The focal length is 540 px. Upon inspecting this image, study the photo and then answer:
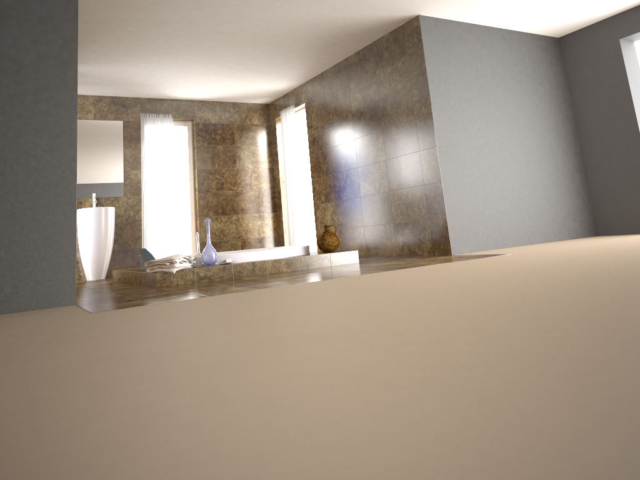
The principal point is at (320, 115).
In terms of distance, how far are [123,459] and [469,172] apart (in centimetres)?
512

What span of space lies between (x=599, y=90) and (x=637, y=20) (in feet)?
2.91

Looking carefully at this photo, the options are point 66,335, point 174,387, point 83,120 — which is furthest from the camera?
point 83,120

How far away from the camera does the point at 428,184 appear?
5.55 meters

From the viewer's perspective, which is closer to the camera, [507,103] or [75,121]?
[75,121]

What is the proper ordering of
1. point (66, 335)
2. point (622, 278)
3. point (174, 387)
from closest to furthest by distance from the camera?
point (174, 387) < point (66, 335) < point (622, 278)

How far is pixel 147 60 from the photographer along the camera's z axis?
21.1ft

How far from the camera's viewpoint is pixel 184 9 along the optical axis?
5.13 metres

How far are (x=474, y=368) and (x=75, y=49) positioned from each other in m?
3.62

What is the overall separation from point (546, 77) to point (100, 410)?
6.49 m

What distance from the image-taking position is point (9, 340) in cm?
220

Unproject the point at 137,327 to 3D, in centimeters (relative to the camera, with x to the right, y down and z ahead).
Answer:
(-75, 87, 222)

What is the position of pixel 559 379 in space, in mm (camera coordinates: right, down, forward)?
(452, 497, 1019)

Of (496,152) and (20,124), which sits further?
(496,152)

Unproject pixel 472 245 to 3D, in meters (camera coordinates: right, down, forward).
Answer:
(1.52, 1.29, 5.39)

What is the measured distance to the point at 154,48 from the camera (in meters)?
6.04

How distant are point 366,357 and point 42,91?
10.7 feet

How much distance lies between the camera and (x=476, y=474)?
66 centimetres

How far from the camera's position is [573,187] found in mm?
6389

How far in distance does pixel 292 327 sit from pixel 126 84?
19.8ft

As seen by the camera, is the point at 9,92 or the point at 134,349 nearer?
the point at 134,349

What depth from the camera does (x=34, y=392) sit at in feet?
4.21

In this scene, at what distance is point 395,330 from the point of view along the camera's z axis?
5.43 feet
